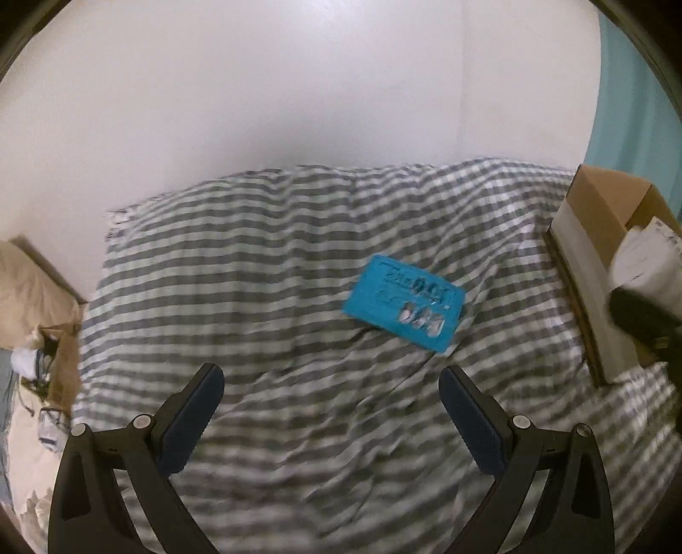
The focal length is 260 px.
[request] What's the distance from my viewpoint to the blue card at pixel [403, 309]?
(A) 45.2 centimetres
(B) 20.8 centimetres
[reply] B
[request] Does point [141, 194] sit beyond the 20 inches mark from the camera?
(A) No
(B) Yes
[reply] A
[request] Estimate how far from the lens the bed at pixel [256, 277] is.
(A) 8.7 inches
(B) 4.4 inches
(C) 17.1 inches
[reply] A
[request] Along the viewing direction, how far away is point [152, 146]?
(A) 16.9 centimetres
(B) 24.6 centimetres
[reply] B
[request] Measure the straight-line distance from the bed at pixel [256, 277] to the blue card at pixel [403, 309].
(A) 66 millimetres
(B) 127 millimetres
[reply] B
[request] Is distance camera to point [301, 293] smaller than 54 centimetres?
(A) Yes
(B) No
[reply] A
